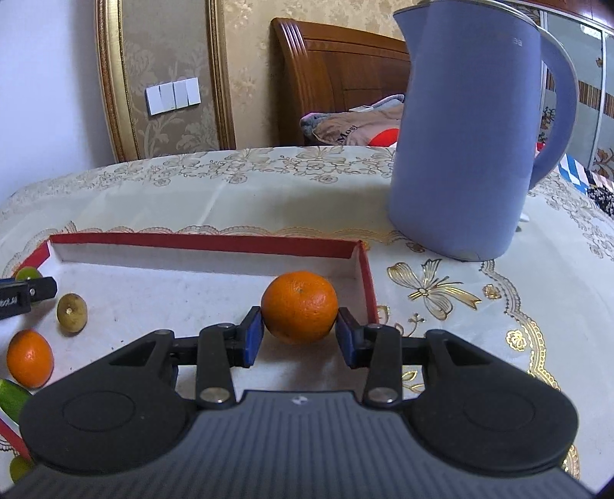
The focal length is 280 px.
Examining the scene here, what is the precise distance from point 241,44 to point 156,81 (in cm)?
35.0

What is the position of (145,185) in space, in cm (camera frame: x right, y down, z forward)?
(-23.5, -8.8, 38.7)

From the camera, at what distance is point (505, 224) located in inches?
8.38

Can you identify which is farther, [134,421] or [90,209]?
[90,209]

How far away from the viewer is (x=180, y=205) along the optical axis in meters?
0.325

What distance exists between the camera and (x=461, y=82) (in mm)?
169

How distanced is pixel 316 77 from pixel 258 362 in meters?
1.093

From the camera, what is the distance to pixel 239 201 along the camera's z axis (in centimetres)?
32.4

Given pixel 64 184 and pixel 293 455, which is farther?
pixel 64 184

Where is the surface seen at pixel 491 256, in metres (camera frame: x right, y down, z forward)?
(0.182, 0.013, 0.227)

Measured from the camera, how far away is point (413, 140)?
0.228 meters

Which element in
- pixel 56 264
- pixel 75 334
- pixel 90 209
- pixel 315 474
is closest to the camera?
pixel 315 474

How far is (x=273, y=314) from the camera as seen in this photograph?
12.8cm

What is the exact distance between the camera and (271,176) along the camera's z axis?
1.240 ft

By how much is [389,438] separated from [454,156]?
0.219m

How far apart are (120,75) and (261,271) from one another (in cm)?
78.5

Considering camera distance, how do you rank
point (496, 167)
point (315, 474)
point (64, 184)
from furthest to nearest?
point (64, 184) > point (496, 167) > point (315, 474)

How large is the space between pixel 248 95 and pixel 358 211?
864 millimetres

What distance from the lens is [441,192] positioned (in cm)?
21.9

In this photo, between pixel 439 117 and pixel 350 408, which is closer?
pixel 350 408

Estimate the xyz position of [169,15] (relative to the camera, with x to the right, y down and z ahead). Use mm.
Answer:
(-393, -688, 592)

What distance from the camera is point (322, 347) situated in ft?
0.545

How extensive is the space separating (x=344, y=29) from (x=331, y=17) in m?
0.088
